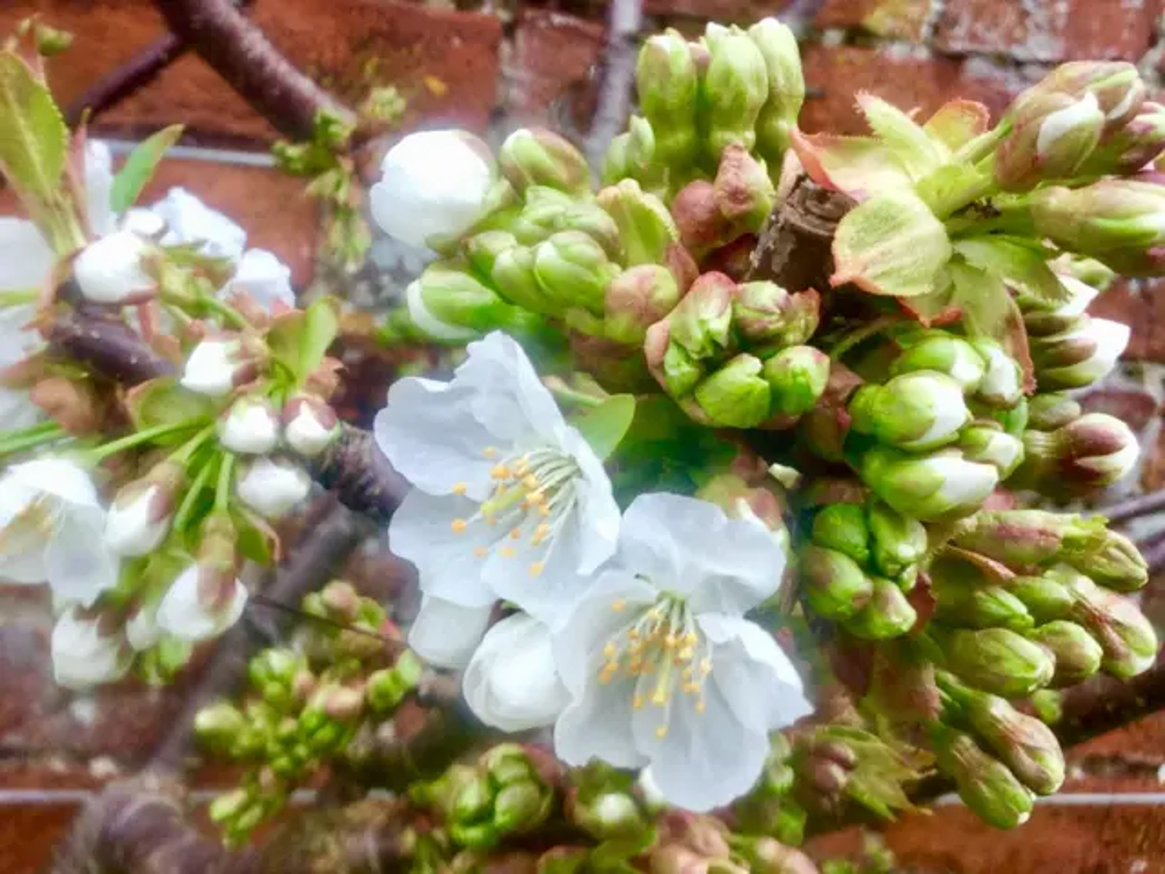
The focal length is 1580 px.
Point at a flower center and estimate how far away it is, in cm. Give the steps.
Position in the image: (659, 656)
Endpoints: (652, 605), (667, 732)
Apparent size = √((667 − 652)² + (732 − 605)²) = 128 px
Actual size ≈ 1.2 cm
Distance = focal length × actual size ÷ apparent size = 1580 × 1.2 ÷ 128 = 14.8 cm
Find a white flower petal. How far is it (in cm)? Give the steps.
Position in the image: (699, 552)
Endpoints: (623, 523), (780, 583)
Apparent size = √((780 − 623)² + (583 − 523)²) = 168 px
Actual size ≈ 1.5 cm
Distance = focal length × actual size ÷ apparent size = 1580 × 1.5 ÷ 168 = 14.1 cm
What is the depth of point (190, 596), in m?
0.159
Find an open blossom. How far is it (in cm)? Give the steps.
Position in the image: (678, 654)
Endpoints: (670, 800), (688, 497)
Apparent size = √((688 − 670)² + (800 − 497)²) = 304 px
Actual size ≈ 2.8 cm
Distance = focal length × actual size ÷ apparent size = 1580 × 2.8 ÷ 304 = 14.6 cm
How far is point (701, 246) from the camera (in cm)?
14.9
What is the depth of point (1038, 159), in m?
0.129
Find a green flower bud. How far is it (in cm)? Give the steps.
Position in the image: (778, 88)
Endpoints: (778, 20), (778, 166)
Apparent size = 166 − 20 = 146 px
Actual size ≈ 1.4 cm
Distance = focal length × actual size ÷ apparent size = 1580 × 1.4 ÷ 146 = 15.2 cm
